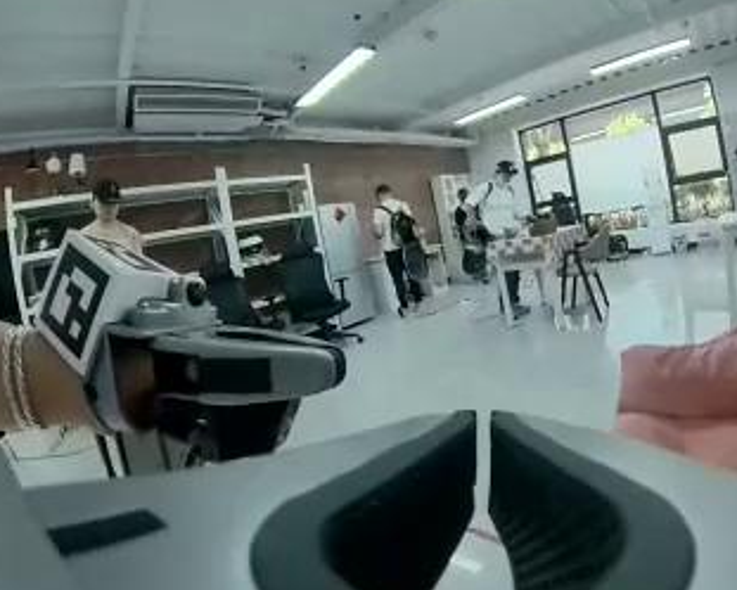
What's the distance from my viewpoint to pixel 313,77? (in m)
Looks like 3.64 m.

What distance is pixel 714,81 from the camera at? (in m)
Around 2.65 m.

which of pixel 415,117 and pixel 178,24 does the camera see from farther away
It would be pixel 415,117.

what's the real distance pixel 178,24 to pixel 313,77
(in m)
It's about 1.61 m.

